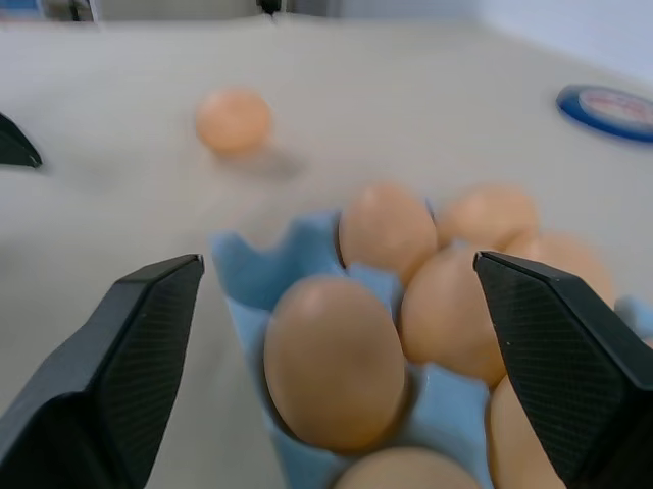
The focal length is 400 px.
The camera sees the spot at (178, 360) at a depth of 3.3 in.
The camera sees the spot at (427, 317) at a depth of 5.6 in.
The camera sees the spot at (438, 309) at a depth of 5.5 in.
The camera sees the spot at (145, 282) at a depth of 2.9 in.
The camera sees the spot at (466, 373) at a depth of 5.3 in.
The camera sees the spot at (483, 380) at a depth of 5.2 in.
